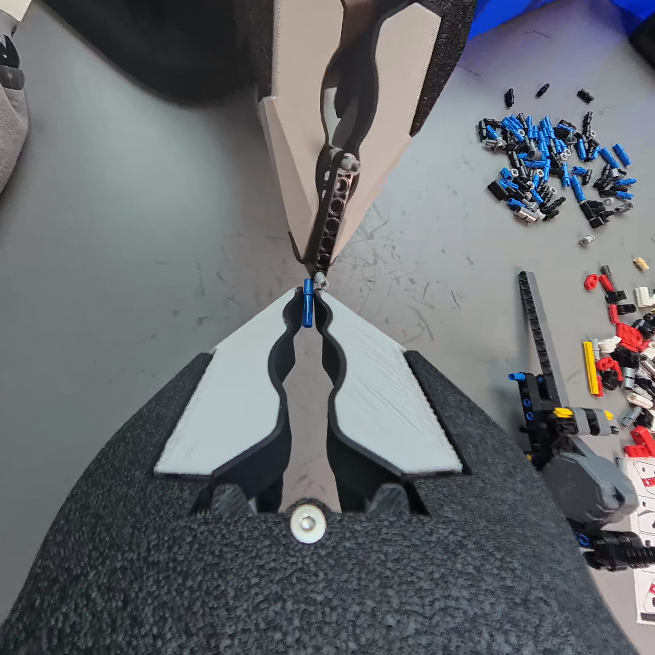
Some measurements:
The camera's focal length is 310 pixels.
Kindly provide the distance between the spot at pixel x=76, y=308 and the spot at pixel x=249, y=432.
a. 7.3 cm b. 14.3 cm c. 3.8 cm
b. 14.3 cm
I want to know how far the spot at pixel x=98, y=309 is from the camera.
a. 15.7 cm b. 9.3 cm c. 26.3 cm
a. 15.7 cm
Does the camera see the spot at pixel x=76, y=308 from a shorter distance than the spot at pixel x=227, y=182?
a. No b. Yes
b. Yes
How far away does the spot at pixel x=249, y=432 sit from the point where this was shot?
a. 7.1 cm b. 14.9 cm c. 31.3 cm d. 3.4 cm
a. 7.1 cm
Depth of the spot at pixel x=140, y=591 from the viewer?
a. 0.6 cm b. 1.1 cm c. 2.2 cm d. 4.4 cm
d. 4.4 cm
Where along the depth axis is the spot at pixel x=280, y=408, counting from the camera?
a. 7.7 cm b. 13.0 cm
a. 7.7 cm
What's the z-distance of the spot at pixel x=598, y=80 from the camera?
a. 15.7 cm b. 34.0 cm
b. 34.0 cm
